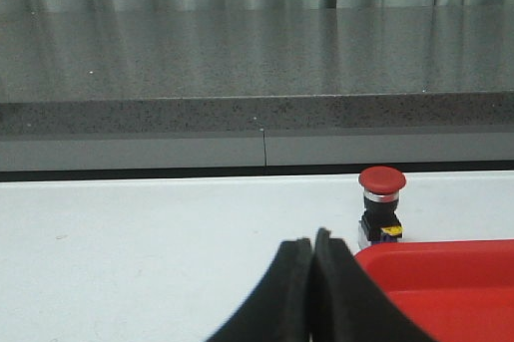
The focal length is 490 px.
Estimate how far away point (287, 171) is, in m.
0.573
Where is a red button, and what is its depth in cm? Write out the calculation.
Position in the image: (380, 179)
Edges: (359, 180), (405, 180)
Span in pixels = 405 − 359 = 46 px
Real span ≈ 3.6 cm
Distance = focal length × real span ÷ span in pixels = 490 × 3.6 ÷ 46 = 38.3 cm
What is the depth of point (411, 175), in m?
0.556
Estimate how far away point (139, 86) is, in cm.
56.5
